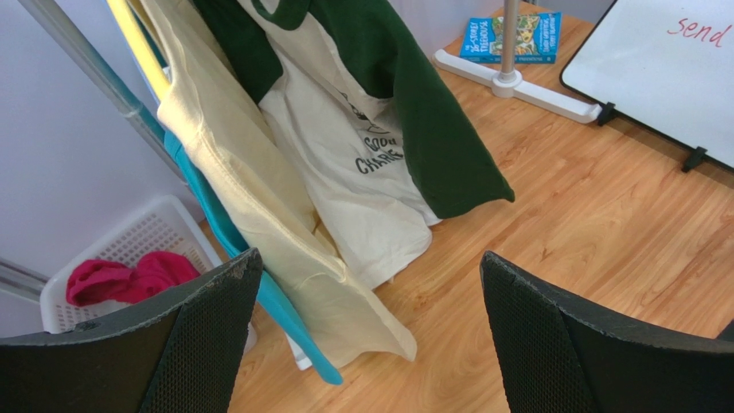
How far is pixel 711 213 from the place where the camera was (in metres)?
0.523

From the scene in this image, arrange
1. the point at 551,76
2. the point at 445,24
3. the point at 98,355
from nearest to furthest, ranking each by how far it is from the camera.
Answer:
the point at 98,355
the point at 551,76
the point at 445,24

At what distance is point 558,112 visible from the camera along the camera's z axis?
0.685m

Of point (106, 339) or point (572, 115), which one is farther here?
point (572, 115)

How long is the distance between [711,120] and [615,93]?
0.136 meters

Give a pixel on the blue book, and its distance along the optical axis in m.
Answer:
[515,36], 0.652 m

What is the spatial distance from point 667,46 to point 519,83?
22.9cm

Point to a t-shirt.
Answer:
(328, 145)

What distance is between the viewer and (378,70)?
33.2 cm

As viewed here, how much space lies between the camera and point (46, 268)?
2.057ft

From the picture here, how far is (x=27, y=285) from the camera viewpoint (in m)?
0.600

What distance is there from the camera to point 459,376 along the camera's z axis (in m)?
0.488

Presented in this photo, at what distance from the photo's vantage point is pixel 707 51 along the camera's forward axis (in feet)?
1.808

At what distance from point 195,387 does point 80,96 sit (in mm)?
614

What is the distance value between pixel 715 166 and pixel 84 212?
1007 millimetres

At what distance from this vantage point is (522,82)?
725mm

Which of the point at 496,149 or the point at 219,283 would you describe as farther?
the point at 496,149

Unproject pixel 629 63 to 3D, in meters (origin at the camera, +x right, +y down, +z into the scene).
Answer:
(0.430, -0.244, 0.615)

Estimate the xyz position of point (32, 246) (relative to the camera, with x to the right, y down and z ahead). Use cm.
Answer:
(-54.9, 5.9, 59.5)
